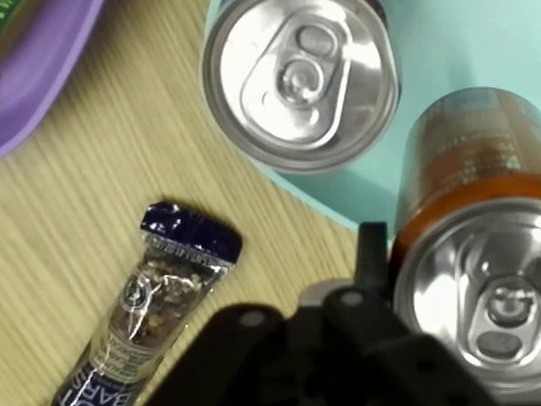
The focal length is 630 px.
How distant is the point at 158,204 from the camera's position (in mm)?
304

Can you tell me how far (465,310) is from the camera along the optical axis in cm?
14.1

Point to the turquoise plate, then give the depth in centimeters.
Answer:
[524,46], 26.2 centimeters

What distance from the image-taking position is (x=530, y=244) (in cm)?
13.2

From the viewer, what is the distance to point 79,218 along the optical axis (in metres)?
0.318

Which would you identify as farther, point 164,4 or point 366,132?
point 164,4

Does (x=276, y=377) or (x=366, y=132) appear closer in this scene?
(x=276, y=377)

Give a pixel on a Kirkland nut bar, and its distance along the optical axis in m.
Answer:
(125, 343), 0.314 m

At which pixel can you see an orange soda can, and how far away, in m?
(511, 247), 0.134 m

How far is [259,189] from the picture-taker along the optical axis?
0.996 feet

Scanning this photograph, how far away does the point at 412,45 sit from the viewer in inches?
10.53

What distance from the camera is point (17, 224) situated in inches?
12.69

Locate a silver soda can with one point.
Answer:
(300,82)

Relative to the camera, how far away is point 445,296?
0.463 ft

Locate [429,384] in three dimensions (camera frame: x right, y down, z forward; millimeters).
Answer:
(22, 25, 85)

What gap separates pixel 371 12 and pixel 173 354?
0.767 feet

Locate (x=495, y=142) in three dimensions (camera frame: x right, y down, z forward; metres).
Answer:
(0.058, -0.016, 0.158)

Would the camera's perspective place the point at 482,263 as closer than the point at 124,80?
Yes

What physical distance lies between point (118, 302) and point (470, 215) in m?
0.217

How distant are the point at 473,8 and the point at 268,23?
12.8 cm

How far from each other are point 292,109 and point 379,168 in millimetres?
123
